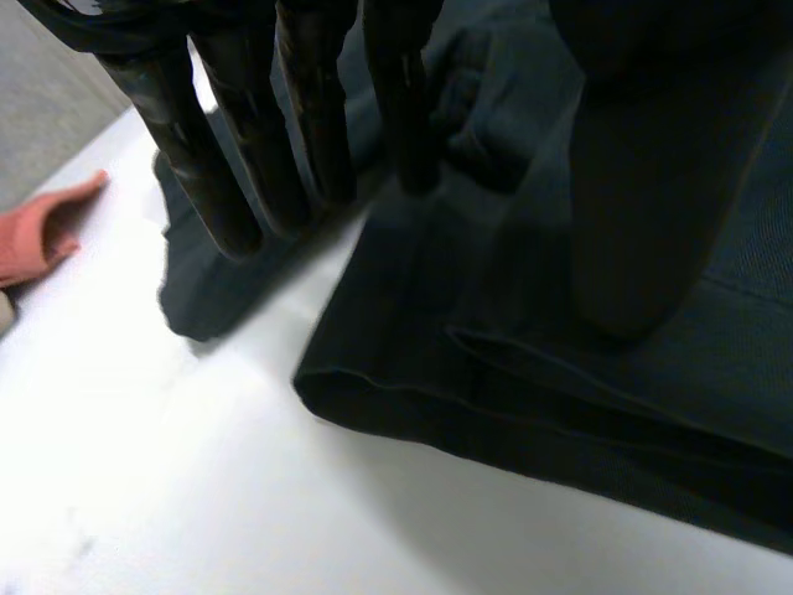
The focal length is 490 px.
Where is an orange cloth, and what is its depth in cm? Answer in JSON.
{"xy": [43, 229], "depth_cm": 38.6}
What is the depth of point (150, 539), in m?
0.178
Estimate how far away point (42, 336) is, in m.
0.321
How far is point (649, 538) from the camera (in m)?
0.124
